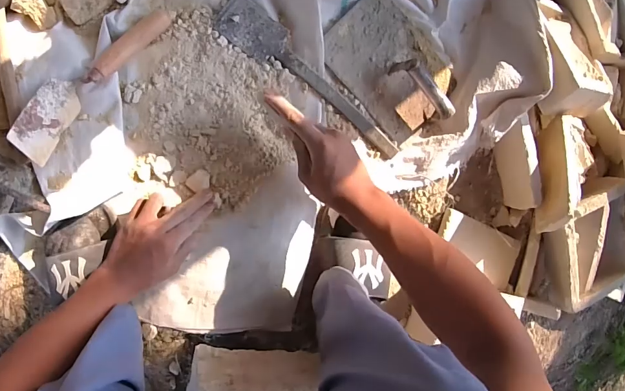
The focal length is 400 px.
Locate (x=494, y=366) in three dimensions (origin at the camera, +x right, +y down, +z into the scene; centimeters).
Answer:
(18.6, 15.4, 33.1)

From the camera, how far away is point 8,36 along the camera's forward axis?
41.1cm

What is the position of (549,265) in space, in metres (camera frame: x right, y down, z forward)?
(0.499, 0.127, 0.705)

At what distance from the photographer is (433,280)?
403 millimetres

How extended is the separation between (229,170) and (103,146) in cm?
17.7

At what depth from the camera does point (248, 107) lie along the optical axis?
0.54m

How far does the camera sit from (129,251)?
44.2 cm

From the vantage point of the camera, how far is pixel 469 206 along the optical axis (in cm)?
68.9

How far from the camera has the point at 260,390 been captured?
18.11 inches

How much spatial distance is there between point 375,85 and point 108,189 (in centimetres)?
41.6

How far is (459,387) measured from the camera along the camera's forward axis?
0.20 m

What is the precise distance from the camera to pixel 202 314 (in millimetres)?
538

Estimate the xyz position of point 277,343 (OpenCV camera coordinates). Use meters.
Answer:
(-0.046, 0.228, 0.591)

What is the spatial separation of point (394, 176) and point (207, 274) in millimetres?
316

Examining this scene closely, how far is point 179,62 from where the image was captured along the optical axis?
510mm
